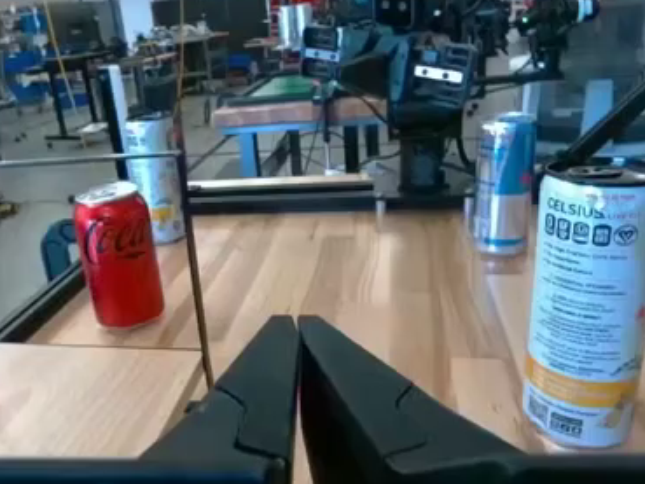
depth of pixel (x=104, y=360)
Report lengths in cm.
36.4

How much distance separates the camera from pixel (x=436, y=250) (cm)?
62.5

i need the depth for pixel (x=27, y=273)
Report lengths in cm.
288.1

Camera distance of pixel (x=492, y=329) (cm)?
46.9

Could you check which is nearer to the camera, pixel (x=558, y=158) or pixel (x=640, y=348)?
pixel (x=640, y=348)

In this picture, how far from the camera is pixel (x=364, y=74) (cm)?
54.2

